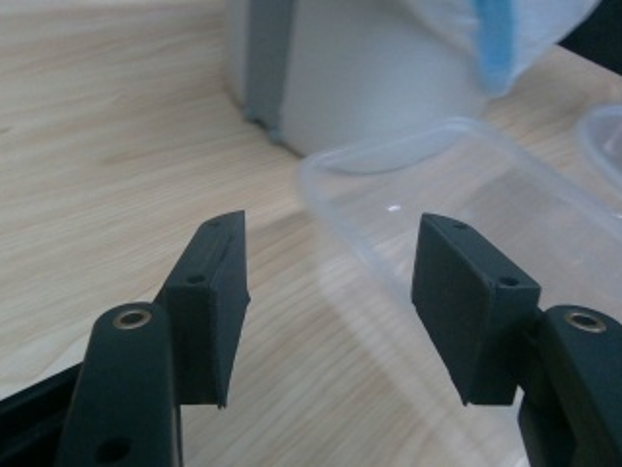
Operator: How far off is the tray at [502, 224] from whoever took this picture? Tell me briefly.
Robot: 26.7 cm, roughly.
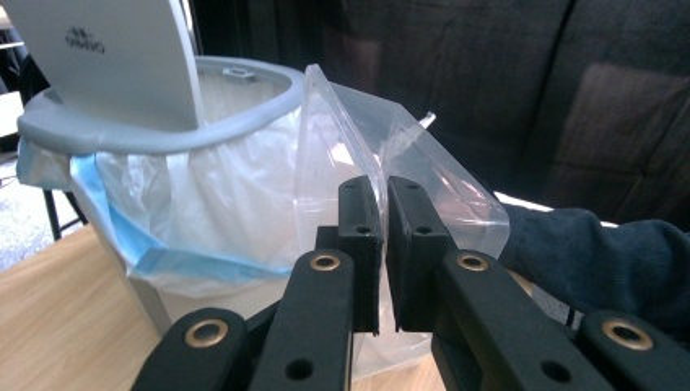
Operator: How far off is the spot at [459, 289] from whoever took this picture? Tell me briefly.
Robot: 6.5 cm, roughly.
